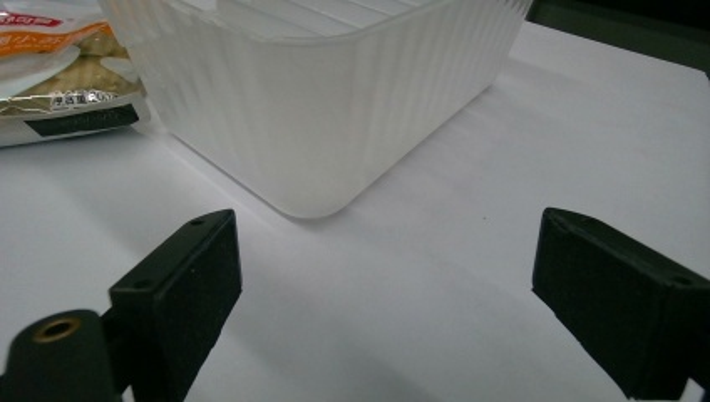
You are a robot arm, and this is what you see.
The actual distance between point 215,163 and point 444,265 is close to 12 centimeters.
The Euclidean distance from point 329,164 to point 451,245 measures 7 centimeters.
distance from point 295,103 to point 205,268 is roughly 7 centimeters
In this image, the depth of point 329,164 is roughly 15 centimeters.
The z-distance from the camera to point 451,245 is 17 centimeters.
